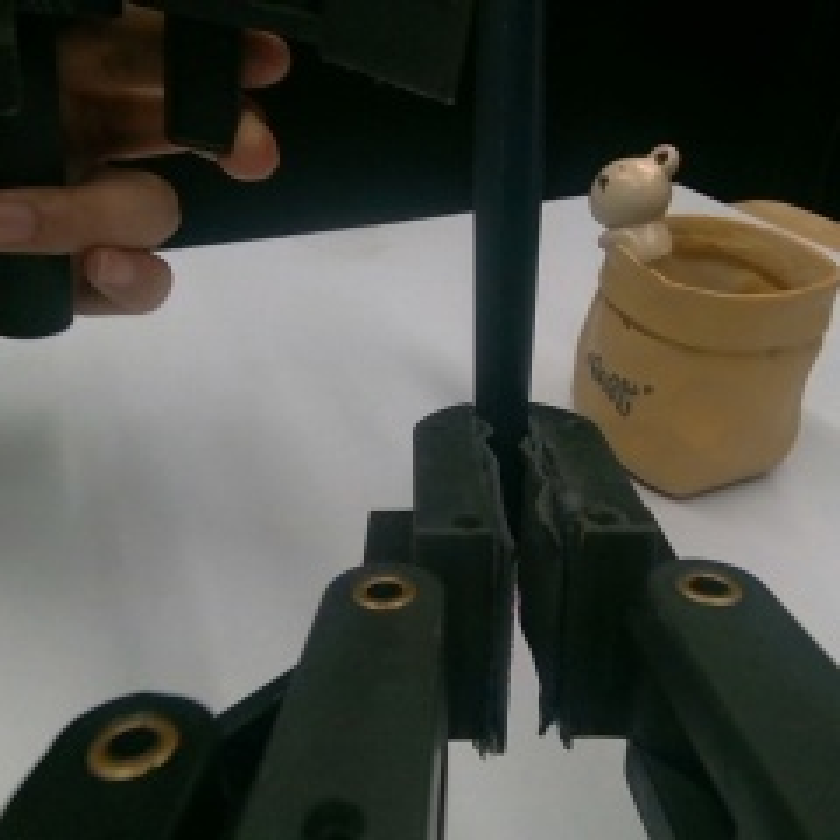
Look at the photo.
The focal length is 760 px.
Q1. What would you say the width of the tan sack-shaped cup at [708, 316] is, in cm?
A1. 7.4

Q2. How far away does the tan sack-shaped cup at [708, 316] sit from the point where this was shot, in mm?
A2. 226

